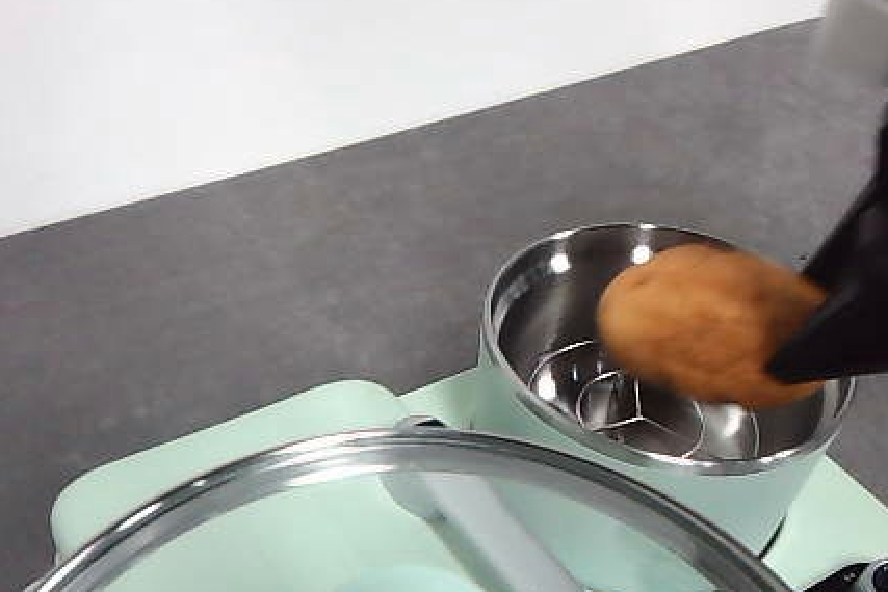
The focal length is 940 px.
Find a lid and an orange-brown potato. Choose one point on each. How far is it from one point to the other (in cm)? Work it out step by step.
Lid: at (396, 543), depth: about 38.7 cm
Orange-brown potato: at (695, 318), depth: about 37.3 cm
Offset in the image plane: about 14.9 cm
Depth offset = 38.7 - 37.3 = 1.4 cm
Total distance = sqrt(offset in the image plane^2 + depth offset^2) = sqrt(14.9^2 + 1.4^2) = 15.0 cm
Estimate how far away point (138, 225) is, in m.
0.678
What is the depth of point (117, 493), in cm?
40.0
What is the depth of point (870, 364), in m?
0.343
